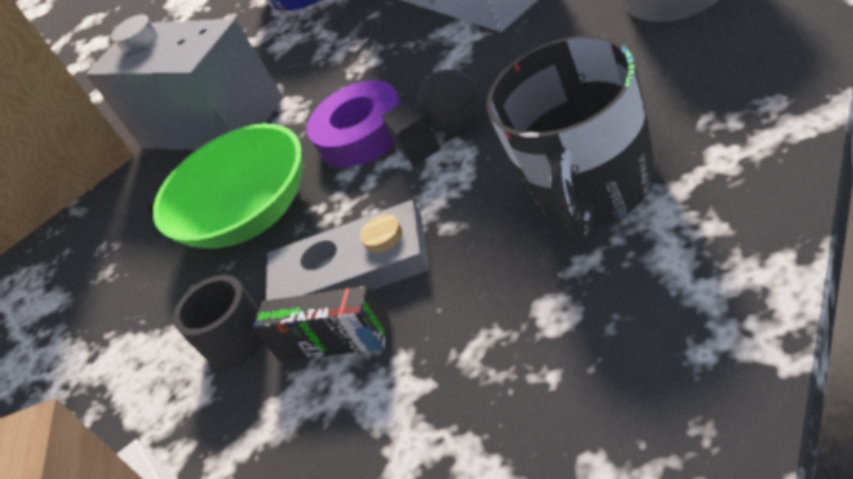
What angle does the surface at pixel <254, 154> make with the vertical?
Approx. 39°.
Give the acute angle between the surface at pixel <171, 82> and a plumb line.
Approx. 0°.
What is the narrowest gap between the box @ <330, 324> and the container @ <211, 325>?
Approx. 0.5 inches.
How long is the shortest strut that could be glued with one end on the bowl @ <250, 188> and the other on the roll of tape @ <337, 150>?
Approx. 0.4 inches.
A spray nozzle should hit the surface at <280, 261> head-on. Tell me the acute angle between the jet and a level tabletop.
Approx. 90°.
